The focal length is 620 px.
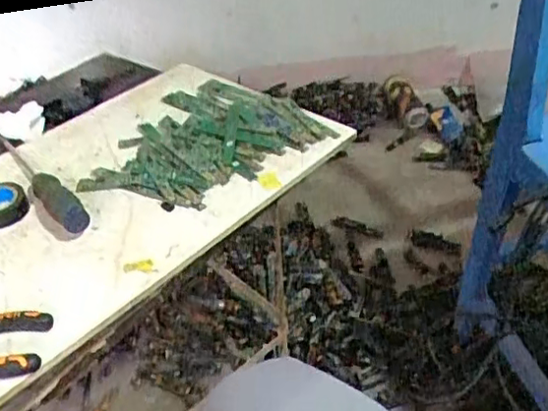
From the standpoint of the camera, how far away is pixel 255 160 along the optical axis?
0.657 metres

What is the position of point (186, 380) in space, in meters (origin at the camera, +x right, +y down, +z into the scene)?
(-0.138, 0.275, 0.976)

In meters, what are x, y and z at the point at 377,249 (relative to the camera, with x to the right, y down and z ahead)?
(0.181, 0.077, 1.090)

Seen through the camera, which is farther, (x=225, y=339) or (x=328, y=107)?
(x=328, y=107)

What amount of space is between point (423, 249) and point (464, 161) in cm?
22.6

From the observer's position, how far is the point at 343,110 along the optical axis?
1295 mm

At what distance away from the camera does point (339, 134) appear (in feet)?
2.248

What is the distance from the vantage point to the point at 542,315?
62.3cm

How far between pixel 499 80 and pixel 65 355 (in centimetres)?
96.9

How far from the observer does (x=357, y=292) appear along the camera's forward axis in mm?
1033

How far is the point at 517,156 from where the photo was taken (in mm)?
685

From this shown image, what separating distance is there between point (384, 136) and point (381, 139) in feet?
0.033

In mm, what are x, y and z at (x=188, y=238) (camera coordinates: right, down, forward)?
(-81, 31, 586)

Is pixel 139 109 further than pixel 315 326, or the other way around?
pixel 315 326

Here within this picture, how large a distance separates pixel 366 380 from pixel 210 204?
0.476 metres

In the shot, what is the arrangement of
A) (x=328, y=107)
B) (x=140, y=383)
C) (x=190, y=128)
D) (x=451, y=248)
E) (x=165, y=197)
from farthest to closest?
1. (x=328, y=107)
2. (x=451, y=248)
3. (x=140, y=383)
4. (x=190, y=128)
5. (x=165, y=197)

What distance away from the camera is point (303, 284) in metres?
1.047

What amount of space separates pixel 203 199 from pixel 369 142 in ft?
2.140

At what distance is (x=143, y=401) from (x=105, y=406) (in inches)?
2.22

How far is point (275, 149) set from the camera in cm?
67.6

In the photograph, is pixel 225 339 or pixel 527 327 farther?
pixel 225 339

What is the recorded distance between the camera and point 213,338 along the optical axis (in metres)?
1.012

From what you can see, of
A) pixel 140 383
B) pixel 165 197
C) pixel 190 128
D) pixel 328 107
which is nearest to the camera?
pixel 165 197
